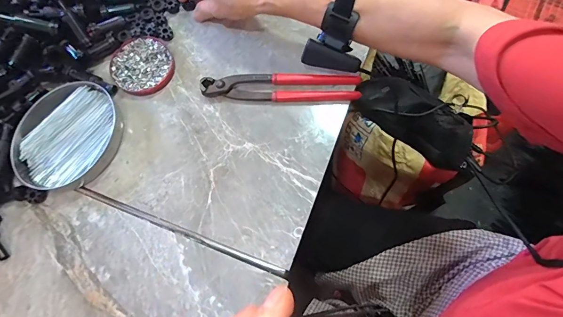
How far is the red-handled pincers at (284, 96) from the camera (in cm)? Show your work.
Endpoints: (199, 84), (359, 84)
True size ≈ 20.3 cm
Apparent size = 359 − 199 = 160 px
Focal length ≈ 340 px
Depth = focal length × true size / apparent size = 340 × 20.3 / 160 = 43.1 cm
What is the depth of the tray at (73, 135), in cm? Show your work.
Endpoints: (13, 135), (122, 135)
True size ≈ 13.3 cm
Apparent size = 122 − 13 = 109 px
Depth = focal length × true size / apparent size = 340 × 13.3 / 109 = 41.5 cm
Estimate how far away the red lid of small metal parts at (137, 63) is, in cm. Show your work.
Endpoints: (109, 66), (174, 66)
True size ≈ 8.7 cm
Apparent size = 174 − 109 = 65 px
Depth = focal length × true size / apparent size = 340 × 8.7 / 65 = 45.5 cm
